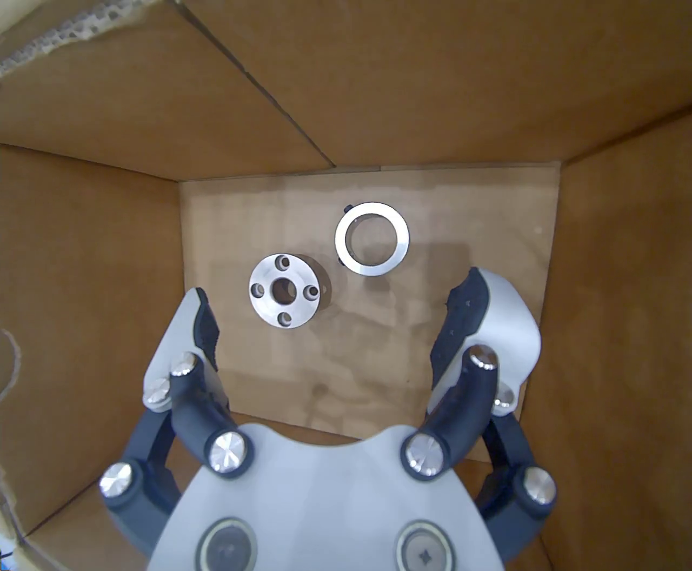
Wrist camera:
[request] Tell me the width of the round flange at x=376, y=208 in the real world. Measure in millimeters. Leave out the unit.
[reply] 50
